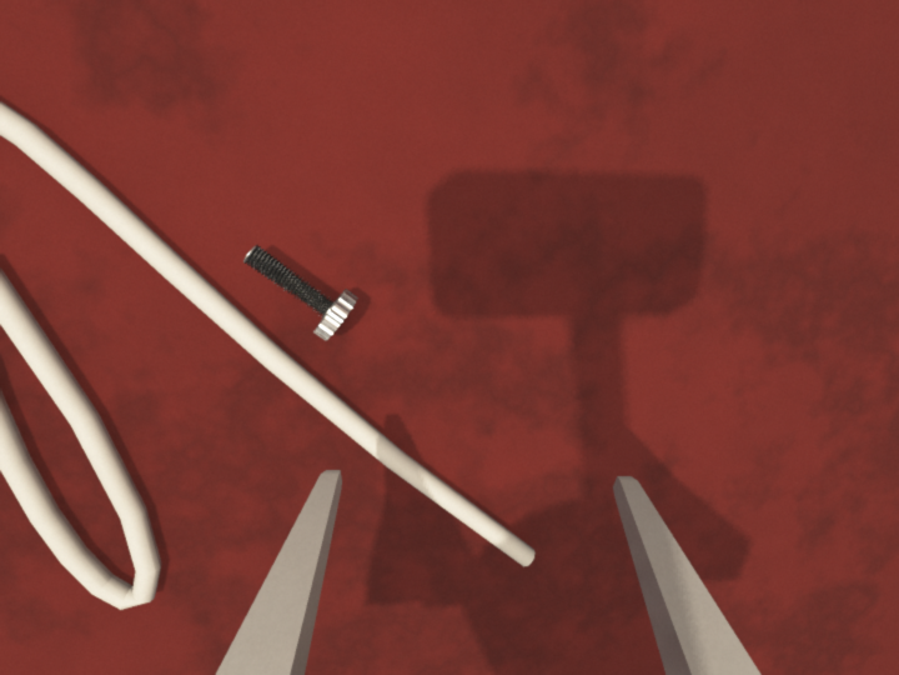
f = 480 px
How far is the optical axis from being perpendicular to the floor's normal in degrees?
74
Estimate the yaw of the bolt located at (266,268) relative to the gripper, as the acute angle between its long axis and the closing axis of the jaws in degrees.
37
